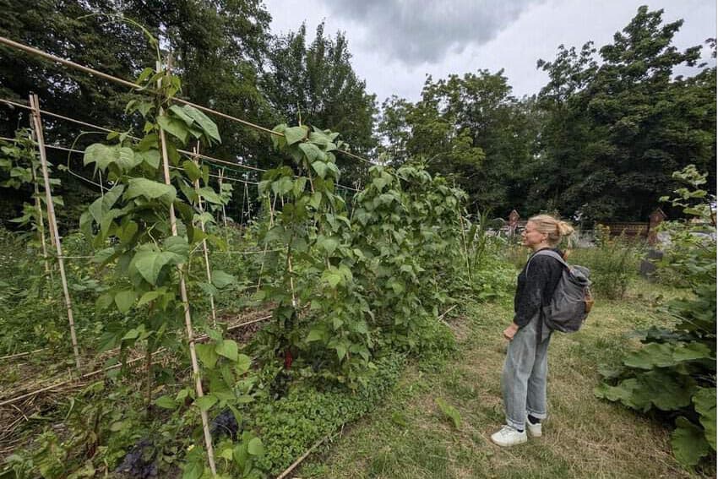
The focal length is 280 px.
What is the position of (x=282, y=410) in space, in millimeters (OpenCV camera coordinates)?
(-464, 1042, 1728)

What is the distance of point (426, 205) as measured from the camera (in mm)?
3105

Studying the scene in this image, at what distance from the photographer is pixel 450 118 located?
23266mm

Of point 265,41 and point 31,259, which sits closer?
point 31,259

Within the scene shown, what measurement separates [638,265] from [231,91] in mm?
14389

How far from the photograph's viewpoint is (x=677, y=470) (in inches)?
64.2

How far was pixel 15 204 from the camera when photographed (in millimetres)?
7328

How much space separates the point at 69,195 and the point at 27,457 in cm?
948

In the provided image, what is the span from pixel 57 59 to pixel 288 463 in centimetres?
205

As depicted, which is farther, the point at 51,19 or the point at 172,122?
the point at 51,19

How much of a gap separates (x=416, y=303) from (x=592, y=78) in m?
25.3

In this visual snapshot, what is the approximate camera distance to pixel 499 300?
170 inches

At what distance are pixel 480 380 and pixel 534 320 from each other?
1.06 metres

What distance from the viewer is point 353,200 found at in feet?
8.57

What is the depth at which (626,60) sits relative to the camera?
1833cm

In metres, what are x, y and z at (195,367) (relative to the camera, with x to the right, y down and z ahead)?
(-0.67, 0.52, 1.17)

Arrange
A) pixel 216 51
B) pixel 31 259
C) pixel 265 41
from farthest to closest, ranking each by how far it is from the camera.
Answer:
pixel 265 41
pixel 216 51
pixel 31 259

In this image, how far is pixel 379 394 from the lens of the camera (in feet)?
6.84

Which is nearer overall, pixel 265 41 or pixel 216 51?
pixel 216 51

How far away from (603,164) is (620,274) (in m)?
18.7

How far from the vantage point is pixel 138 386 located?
74.8 inches

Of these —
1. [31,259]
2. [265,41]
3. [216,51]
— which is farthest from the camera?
[265,41]

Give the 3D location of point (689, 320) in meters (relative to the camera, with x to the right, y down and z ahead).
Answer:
(2.14, 0.53, 1.84)
